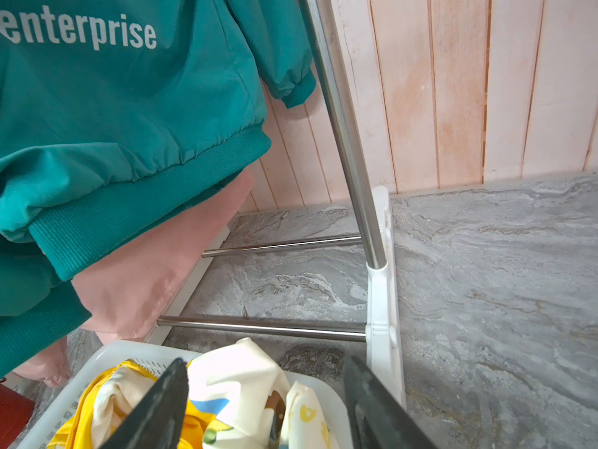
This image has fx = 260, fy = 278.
> Is the white perforated plastic basket near column 152, row 355's pixel x-coordinate less than half the image width?
yes
> With columns numbered from the left edge, is the column shift that would bring the white perforated plastic basket near column 152, row 355 to the centre positive or negative?
positive
